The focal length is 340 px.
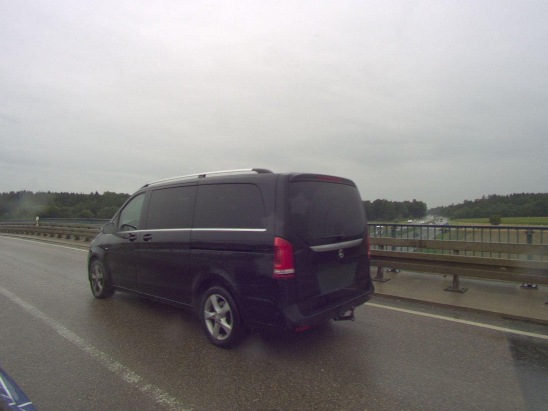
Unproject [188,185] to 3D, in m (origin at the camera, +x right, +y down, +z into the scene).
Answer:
(-1.07, -0.25, 4.25)

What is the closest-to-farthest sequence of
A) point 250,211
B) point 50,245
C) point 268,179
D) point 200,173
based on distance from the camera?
point 268,179
point 250,211
point 200,173
point 50,245

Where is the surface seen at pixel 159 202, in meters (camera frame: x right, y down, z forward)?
(-1.53, -0.03, 4.55)

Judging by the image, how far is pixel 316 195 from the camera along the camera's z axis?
279cm

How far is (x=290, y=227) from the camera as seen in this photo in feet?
9.77

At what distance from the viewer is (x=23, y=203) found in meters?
56.3

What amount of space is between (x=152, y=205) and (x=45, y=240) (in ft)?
51.7

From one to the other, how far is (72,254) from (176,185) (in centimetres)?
874

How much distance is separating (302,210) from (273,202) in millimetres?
284

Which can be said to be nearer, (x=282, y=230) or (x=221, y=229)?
(x=282, y=230)

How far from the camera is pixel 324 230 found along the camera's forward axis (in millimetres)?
2761

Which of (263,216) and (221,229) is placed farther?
(221,229)

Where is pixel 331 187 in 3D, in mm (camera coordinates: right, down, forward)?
(467, -141, 2771)

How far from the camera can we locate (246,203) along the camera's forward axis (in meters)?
3.10

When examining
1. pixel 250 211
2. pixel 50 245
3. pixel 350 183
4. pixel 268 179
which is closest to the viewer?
pixel 350 183

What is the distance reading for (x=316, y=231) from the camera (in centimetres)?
276

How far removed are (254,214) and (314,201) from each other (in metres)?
0.67

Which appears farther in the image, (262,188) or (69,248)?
(69,248)

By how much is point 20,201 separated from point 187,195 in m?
66.1

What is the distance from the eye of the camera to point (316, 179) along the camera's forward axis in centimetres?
291

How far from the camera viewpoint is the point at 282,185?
2964 millimetres

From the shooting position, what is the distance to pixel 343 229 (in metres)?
2.65

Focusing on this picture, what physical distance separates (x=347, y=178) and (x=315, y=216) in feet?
1.28
